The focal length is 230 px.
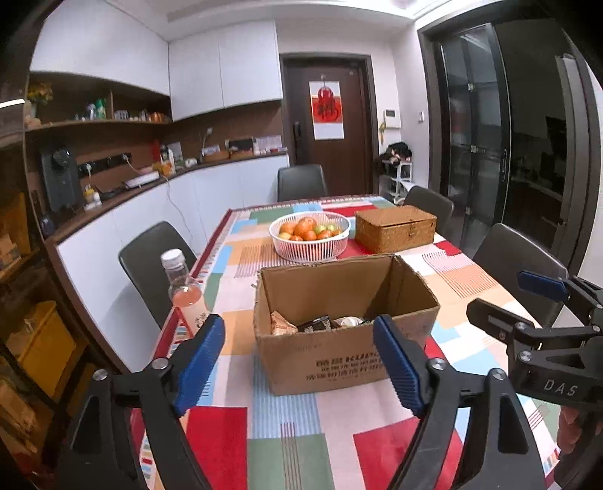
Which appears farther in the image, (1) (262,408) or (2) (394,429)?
(1) (262,408)

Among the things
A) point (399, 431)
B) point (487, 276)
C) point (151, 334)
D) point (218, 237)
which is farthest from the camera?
point (151, 334)

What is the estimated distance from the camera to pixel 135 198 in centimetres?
100.3

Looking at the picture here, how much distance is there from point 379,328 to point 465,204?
1982 millimetres

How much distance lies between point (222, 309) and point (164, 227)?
61.7 cm

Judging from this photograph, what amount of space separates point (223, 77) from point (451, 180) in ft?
7.069

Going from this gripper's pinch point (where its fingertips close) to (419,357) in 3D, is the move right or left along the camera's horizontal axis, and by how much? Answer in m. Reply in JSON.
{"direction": "right", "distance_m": 0.052}

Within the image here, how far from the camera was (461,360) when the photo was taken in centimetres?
31.0

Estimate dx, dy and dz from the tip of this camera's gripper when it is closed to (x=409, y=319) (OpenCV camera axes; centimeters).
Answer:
(13.2, 4.0, 11.7)

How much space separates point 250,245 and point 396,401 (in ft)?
2.178

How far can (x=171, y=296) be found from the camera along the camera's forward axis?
0.370 metres

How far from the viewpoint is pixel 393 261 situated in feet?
1.223

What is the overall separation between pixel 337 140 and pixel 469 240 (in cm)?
167.9

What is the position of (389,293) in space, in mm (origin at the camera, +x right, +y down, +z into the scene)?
(168, 68, 404)

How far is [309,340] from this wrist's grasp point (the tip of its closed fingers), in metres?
0.132

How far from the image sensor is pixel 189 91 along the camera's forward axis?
147.6 cm

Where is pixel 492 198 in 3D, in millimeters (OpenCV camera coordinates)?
(1370, -409, 1176)

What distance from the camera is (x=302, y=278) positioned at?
14.87 inches

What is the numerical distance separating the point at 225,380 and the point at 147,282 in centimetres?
58.1

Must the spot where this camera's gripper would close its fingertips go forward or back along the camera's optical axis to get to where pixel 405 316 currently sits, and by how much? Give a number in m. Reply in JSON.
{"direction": "forward", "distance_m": 0.114}

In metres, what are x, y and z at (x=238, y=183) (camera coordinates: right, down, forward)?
(-0.537, -0.648, 1.946)

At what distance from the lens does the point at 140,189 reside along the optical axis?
1.074 m

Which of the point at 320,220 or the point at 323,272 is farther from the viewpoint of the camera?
the point at 320,220

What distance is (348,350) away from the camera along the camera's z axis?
262mm

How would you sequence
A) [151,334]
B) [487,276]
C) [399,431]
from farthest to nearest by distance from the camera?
[151,334] > [487,276] > [399,431]

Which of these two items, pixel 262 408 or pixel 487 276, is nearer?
pixel 262 408

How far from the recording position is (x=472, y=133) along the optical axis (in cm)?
117.7
